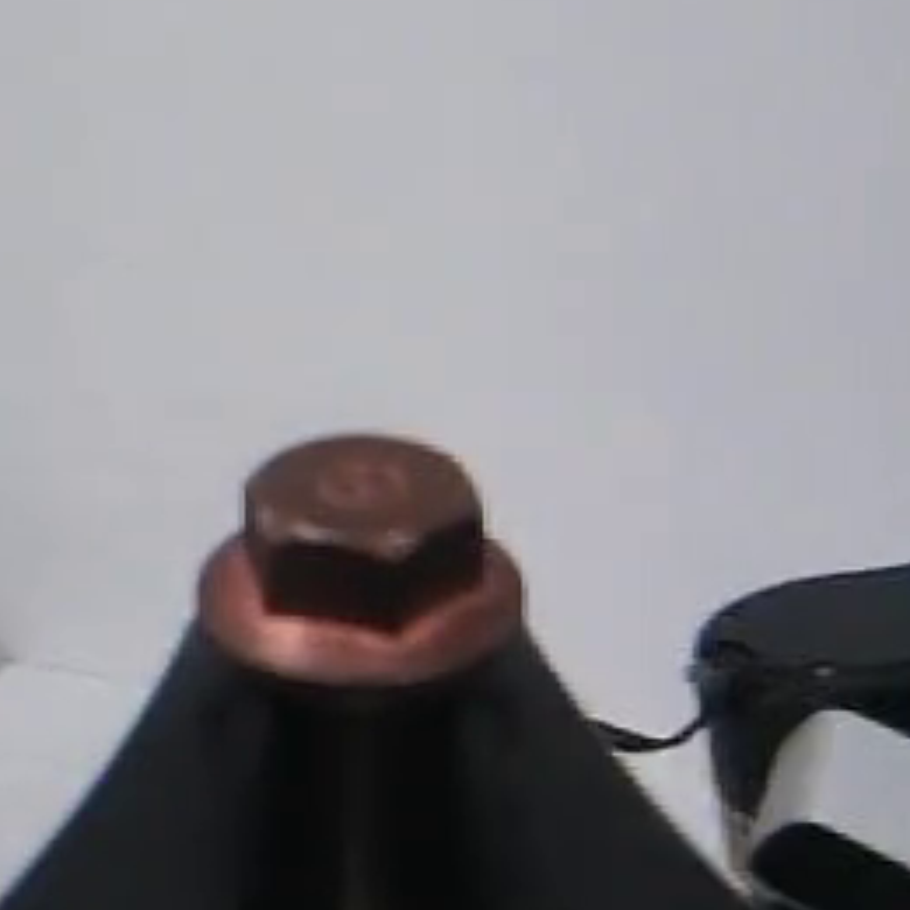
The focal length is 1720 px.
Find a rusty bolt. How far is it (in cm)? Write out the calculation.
Pixel: (369, 530)
Edge pixels: (243, 532), (484, 532)
Size in pixels = 484 - 243 = 241 px
Real size ≈ 1.4 cm
Distance from the camera = focal length * real size / size in pixels = 1720 * 1.4 / 241 = 10.0 cm
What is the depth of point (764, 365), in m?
0.82
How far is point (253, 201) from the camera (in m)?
0.91
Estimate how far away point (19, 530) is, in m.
0.99
